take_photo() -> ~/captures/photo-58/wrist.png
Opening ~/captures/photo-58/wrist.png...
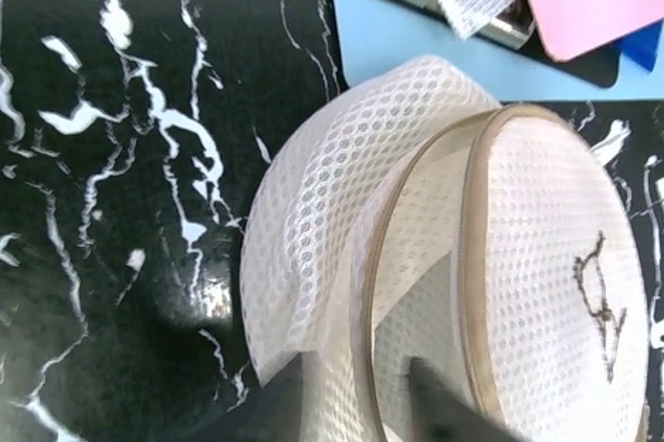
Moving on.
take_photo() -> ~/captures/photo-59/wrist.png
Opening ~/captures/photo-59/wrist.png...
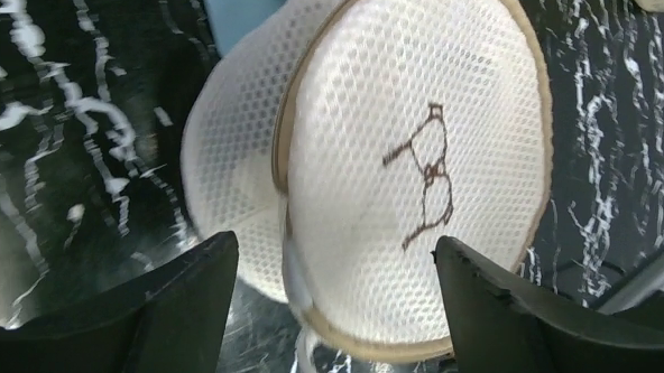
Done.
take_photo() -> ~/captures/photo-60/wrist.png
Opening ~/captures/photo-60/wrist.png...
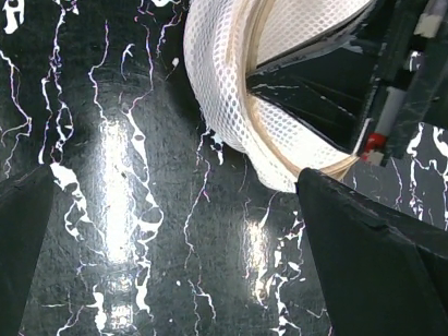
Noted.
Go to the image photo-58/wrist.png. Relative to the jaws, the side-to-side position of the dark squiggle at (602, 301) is 3.6 in right.
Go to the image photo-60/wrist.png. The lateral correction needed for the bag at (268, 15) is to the right.
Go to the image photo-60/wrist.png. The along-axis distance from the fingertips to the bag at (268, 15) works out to 6.0 in.
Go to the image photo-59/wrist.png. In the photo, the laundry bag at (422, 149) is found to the right of the gripper.
